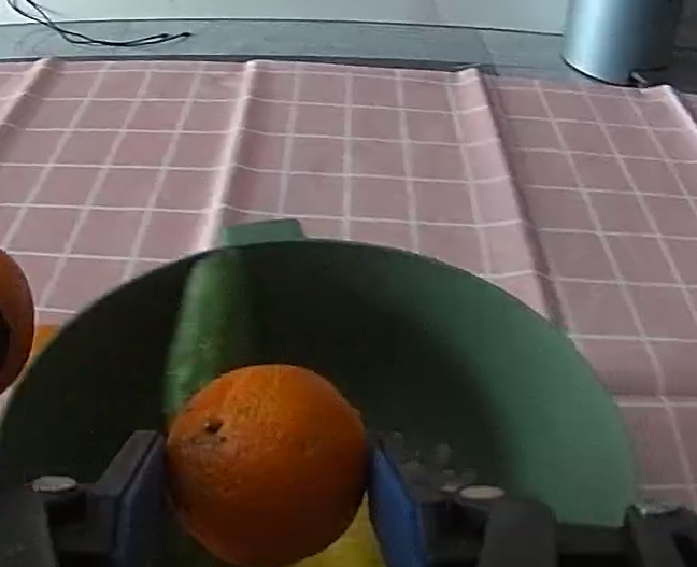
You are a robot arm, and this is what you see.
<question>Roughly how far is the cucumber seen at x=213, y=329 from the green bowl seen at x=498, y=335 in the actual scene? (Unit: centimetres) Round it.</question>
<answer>10cm</answer>
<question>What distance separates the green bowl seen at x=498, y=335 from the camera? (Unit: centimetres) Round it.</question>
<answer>29cm</answer>
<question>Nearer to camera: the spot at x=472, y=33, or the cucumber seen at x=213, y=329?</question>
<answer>The cucumber seen at x=213, y=329</answer>
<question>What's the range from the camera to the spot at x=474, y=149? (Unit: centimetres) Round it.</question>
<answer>53cm</answer>
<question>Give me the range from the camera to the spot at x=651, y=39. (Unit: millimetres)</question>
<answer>1506mm</answer>
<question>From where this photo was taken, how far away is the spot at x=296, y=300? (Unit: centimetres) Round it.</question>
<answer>31cm</answer>
